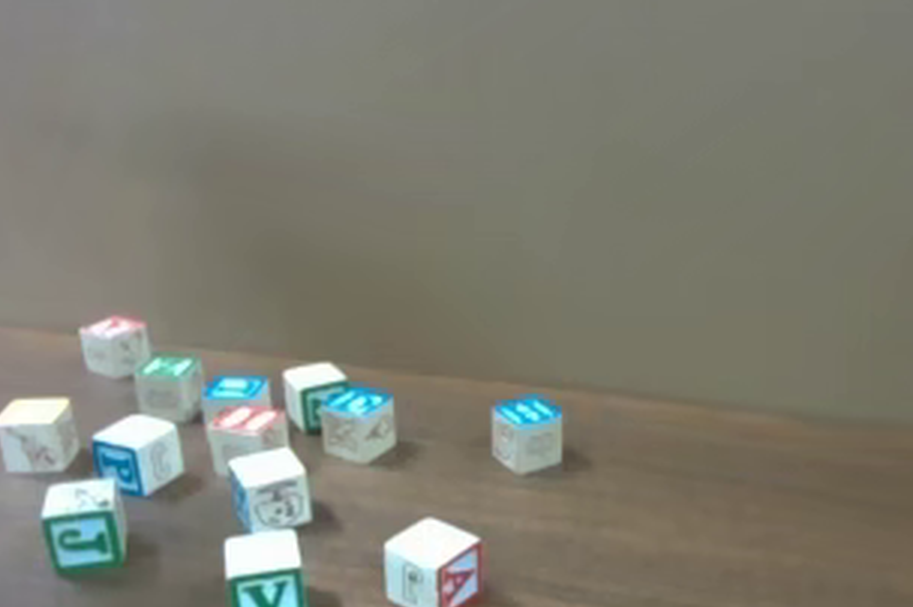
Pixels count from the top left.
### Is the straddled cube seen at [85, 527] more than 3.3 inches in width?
no

